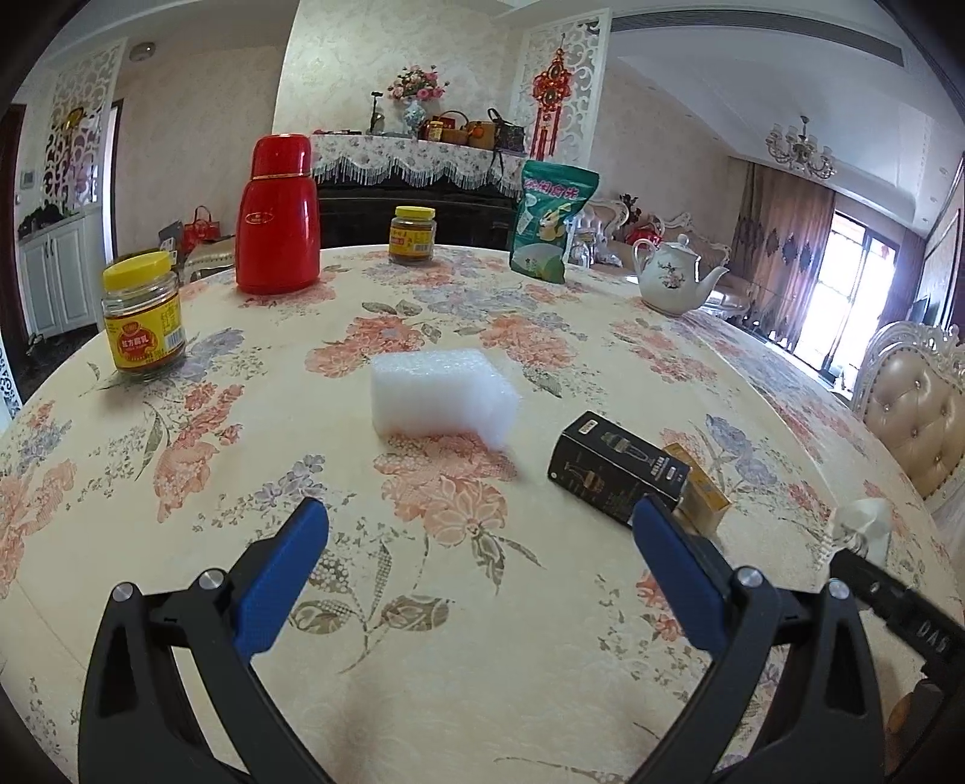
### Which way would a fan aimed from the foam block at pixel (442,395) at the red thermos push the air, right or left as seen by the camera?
left

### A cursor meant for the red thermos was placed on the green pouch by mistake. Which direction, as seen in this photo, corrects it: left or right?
left

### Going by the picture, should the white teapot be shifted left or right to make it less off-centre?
left

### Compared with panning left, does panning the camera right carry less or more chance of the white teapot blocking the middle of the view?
more

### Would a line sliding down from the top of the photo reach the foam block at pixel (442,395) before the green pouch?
no

